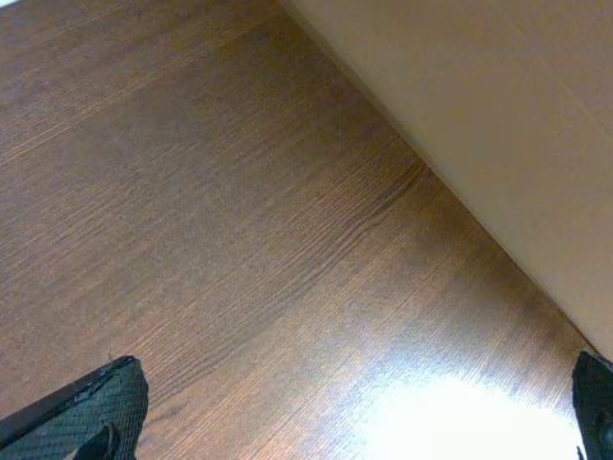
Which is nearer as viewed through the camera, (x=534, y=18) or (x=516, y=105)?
(x=534, y=18)

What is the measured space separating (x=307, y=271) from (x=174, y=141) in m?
0.198

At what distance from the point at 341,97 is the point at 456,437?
41.2 cm

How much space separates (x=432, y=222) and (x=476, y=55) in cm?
19.1

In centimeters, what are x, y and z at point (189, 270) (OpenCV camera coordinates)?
(-11.3, 3.9, 41.6)

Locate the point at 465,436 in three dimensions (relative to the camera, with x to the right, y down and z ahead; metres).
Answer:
(0.167, 0.217, 0.419)

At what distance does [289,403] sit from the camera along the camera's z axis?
397 millimetres

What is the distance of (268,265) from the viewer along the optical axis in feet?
1.422

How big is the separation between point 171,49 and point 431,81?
29.8 centimetres

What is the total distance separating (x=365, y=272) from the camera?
453 mm

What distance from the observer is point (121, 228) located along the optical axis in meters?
0.416

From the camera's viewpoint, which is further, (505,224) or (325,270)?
(505,224)

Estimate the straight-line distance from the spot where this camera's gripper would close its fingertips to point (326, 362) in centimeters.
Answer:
33.5

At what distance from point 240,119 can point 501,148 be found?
29.1 centimetres

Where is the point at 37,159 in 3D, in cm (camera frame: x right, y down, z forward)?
(-25.7, -6.8, 42.1)

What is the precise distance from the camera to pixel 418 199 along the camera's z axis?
49.7 centimetres

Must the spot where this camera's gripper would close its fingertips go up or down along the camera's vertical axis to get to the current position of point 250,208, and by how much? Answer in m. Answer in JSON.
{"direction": "up", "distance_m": 0.057}

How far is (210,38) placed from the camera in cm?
50.4

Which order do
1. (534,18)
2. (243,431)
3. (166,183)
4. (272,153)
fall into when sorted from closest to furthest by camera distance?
(534,18), (243,431), (166,183), (272,153)

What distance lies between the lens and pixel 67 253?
0.400 metres

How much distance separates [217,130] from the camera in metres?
0.468

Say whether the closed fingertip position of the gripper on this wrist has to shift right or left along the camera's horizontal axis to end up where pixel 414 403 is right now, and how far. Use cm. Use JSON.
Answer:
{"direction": "right", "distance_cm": 10.4}

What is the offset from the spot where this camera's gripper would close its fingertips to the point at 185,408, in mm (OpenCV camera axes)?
(-115, 124, 285)

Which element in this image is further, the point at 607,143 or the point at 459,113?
the point at 459,113

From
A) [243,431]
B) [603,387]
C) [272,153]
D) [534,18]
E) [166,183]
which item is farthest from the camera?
[272,153]

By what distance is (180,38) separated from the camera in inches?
19.47

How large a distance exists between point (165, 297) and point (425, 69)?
0.364 m
